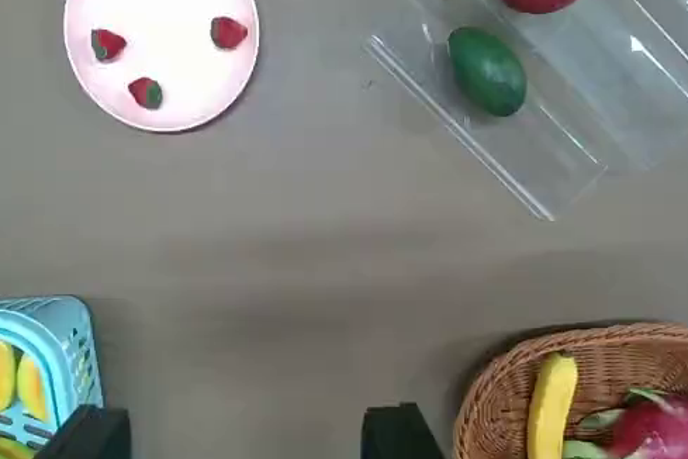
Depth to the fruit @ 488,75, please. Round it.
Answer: Approximately 51 cm.
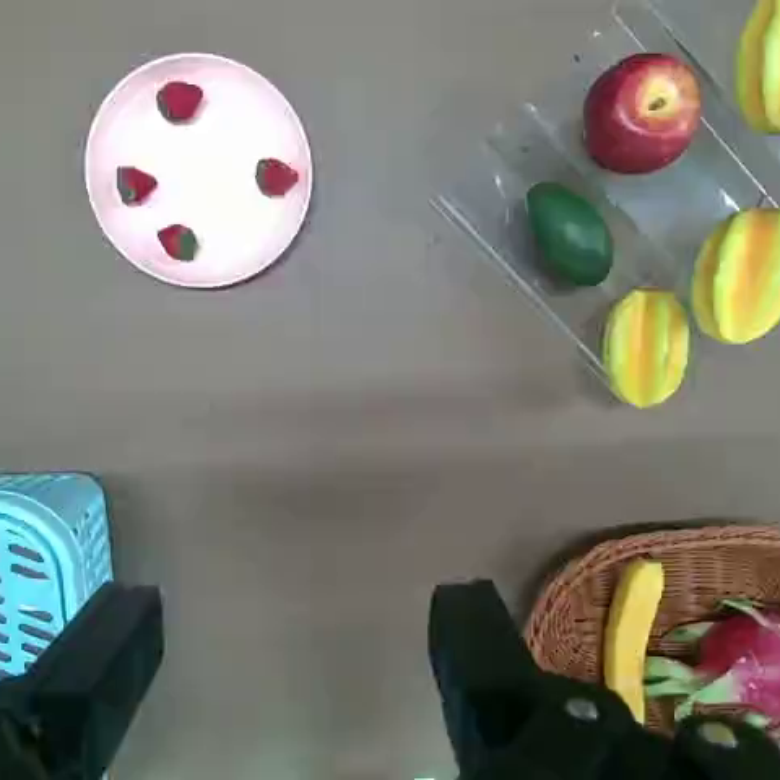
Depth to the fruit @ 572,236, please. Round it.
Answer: Approximately 52 cm.
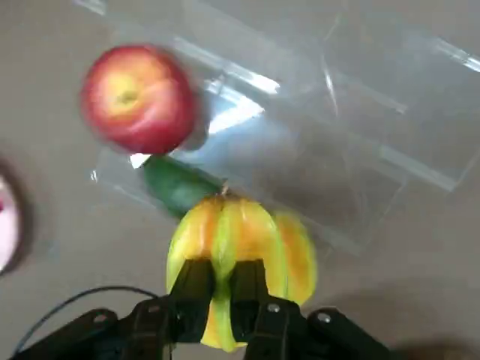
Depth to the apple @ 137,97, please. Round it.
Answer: Approximately 18 cm.
